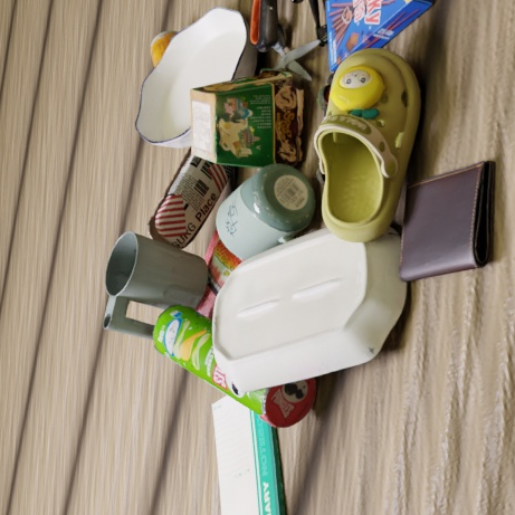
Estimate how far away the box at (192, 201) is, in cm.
131.3
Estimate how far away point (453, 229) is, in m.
0.915
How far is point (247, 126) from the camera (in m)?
1.139
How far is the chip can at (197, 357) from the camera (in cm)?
118.1
